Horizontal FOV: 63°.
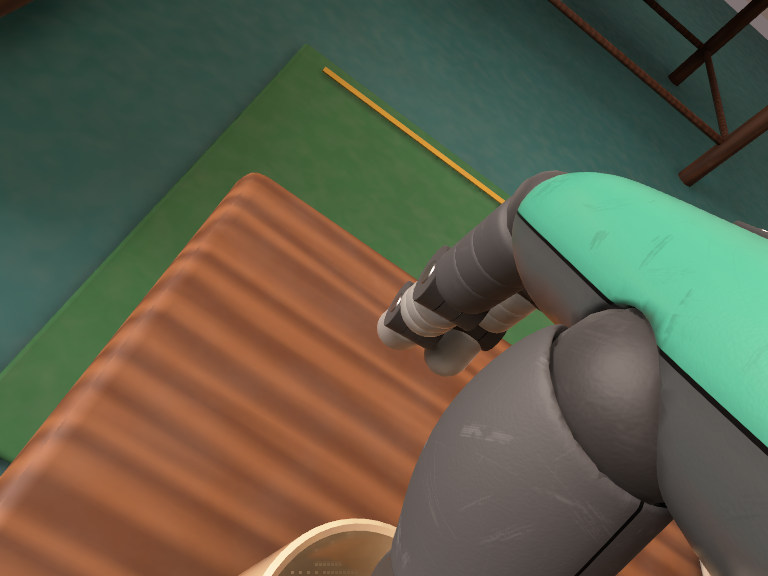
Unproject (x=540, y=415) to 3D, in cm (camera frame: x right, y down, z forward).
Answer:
(2.3, 1.9, 9.4)

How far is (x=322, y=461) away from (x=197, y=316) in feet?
0.335

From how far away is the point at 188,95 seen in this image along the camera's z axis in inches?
47.06

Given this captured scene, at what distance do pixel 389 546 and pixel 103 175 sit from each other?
930 mm

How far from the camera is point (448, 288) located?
195 millimetres

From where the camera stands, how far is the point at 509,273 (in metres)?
0.172

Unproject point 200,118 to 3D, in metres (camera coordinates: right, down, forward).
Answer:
(-0.343, -0.317, 1.180)

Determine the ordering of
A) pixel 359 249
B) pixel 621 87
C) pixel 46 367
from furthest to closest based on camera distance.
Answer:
1. pixel 621 87
2. pixel 46 367
3. pixel 359 249

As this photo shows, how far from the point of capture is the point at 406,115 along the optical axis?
1.566 m

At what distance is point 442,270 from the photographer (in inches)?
7.72

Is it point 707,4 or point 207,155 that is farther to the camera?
point 707,4

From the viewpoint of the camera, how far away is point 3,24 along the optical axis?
1.051m

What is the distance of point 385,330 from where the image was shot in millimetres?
248

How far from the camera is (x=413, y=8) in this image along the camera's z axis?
1903 mm

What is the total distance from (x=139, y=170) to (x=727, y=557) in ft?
3.571

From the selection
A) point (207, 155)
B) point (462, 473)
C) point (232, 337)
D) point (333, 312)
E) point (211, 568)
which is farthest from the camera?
point (207, 155)

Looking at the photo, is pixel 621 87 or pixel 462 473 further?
pixel 621 87

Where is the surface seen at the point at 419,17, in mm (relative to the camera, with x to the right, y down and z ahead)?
(106, -811, 1892)

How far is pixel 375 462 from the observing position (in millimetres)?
350

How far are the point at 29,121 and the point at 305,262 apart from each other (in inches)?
31.56

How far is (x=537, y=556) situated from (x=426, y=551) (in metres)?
0.020

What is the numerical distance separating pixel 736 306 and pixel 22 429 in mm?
813
